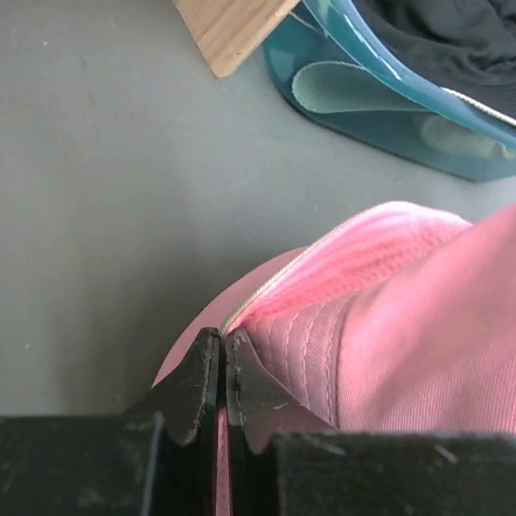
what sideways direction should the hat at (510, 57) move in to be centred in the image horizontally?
Left

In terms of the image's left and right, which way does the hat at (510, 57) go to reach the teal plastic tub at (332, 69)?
Left

